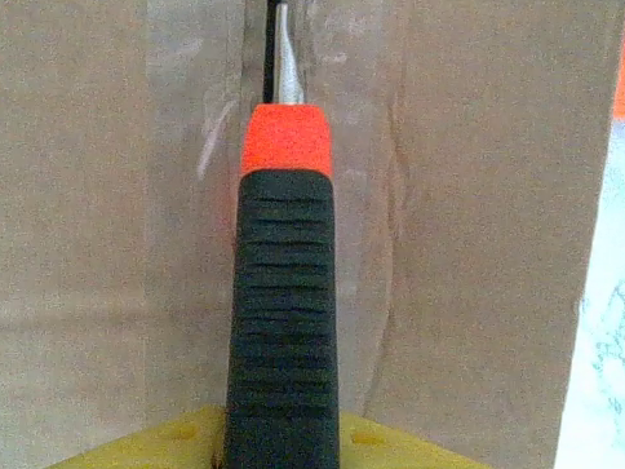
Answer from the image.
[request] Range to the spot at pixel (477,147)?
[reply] about 103 millimeters
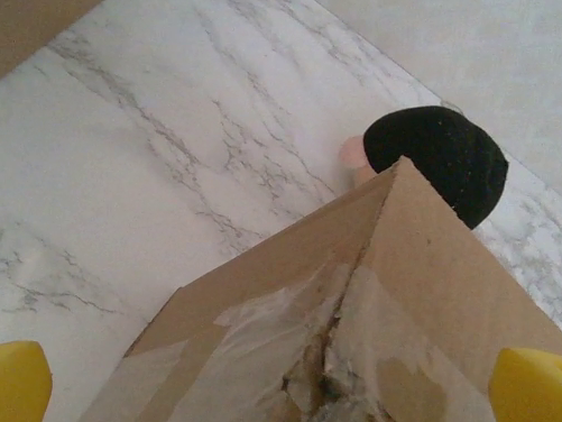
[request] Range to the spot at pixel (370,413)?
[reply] about 78 millimeters
